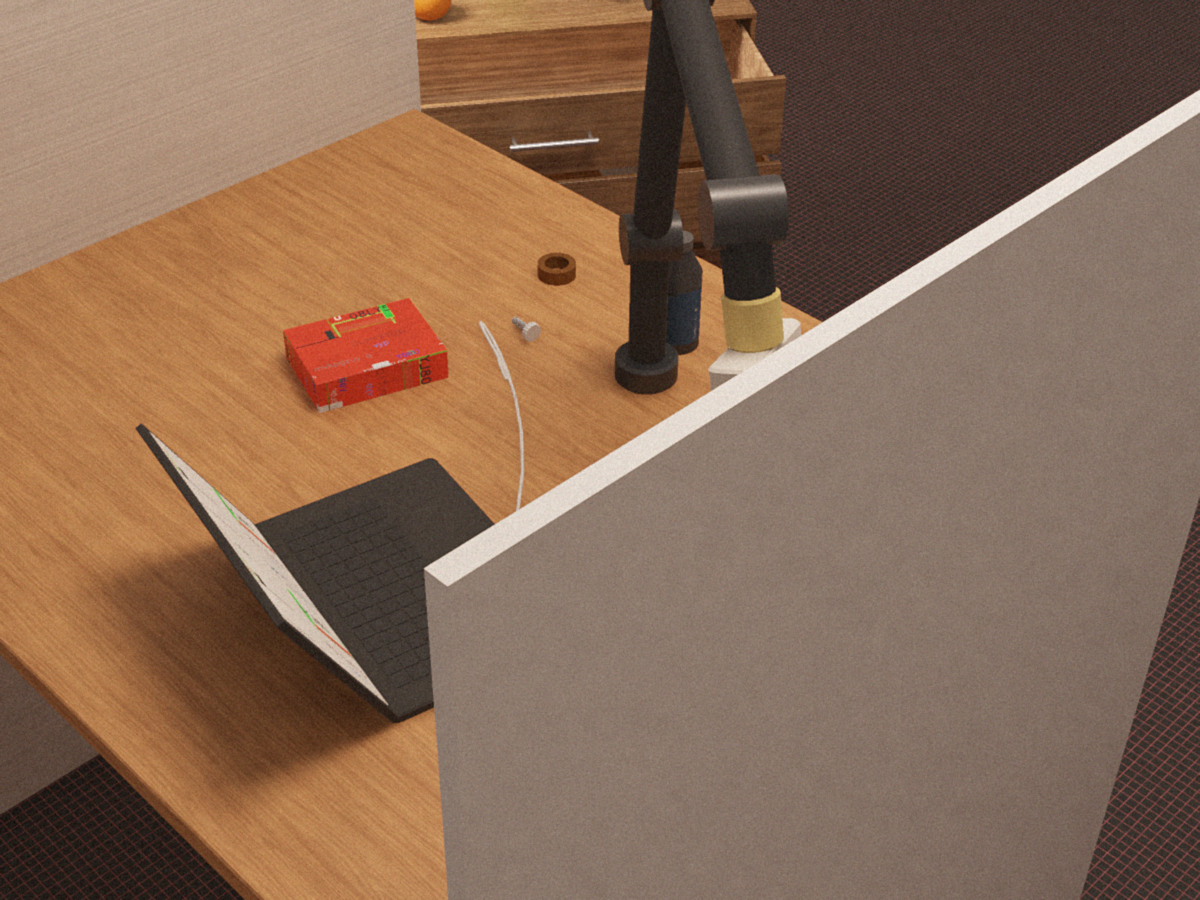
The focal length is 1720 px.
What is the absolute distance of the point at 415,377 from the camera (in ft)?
6.666

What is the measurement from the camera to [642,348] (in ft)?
6.585

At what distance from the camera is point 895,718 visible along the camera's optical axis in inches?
59.76

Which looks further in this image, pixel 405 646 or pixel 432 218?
pixel 432 218

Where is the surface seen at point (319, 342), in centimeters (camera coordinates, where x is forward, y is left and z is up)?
(203.7, 33.3, 12.8)

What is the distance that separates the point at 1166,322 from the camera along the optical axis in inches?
61.12

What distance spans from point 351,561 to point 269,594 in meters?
0.273

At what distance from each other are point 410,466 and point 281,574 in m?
0.261

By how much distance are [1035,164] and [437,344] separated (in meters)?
2.638

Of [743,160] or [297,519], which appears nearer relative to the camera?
[743,160]

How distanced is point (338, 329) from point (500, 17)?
1.191 metres

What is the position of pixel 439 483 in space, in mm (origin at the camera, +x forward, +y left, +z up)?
(1882, 176, -37)

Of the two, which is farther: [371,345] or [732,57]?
[732,57]

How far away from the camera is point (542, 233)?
2315mm

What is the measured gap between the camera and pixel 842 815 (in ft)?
5.030

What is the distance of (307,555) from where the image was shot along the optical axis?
1787 millimetres

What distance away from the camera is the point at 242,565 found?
151.7 cm

